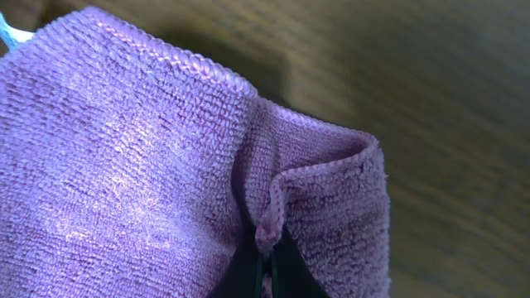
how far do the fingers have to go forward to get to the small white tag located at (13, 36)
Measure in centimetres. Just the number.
3.4
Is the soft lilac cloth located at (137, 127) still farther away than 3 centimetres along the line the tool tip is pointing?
no
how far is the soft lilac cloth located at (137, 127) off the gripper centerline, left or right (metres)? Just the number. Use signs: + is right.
-0.044
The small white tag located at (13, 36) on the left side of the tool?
yes
